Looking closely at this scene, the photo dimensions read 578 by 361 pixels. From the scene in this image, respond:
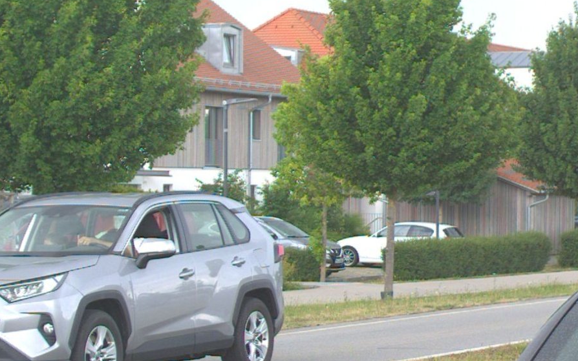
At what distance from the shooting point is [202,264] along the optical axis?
60.5 ft

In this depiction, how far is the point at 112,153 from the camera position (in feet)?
99.0

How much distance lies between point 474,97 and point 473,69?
51cm

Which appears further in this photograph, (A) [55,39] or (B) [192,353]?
(A) [55,39]

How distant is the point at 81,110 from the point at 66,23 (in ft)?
4.27

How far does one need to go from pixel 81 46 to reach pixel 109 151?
145 centimetres

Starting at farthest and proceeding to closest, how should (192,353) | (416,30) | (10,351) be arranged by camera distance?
(416,30), (192,353), (10,351)

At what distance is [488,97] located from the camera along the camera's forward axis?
42.2m

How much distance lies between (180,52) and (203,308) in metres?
12.7

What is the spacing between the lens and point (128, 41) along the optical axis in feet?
103

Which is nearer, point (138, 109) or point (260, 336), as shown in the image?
point (260, 336)

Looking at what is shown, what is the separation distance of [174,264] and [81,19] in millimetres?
12439

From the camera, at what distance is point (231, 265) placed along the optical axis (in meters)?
18.9

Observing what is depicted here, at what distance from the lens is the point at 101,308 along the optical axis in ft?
55.5

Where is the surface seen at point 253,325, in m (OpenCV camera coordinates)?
(-0.31, 1.25, 19.15)

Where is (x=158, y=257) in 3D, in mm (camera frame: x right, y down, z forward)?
(-1084, 642, 18512)

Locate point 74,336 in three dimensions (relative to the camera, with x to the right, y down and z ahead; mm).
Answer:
(-1618, 1170, 16739)

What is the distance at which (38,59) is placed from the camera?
98.9ft

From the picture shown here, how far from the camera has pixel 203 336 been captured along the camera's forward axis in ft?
60.2

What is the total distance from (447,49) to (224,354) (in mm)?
23512

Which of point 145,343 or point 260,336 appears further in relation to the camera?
point 260,336

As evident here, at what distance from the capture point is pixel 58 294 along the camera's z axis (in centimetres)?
1674

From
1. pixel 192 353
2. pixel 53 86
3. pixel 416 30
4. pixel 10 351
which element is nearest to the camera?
pixel 10 351
